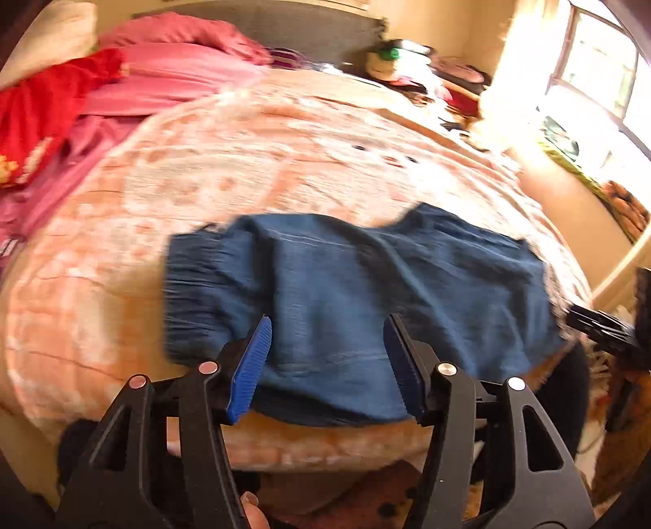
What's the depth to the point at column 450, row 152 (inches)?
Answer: 21.5 inches
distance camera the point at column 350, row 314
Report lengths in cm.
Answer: 18.7 centimetres
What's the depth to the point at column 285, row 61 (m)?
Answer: 1.313 metres
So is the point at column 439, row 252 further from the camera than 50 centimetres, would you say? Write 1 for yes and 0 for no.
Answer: 0
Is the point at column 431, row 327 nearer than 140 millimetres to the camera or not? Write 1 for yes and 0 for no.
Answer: 0
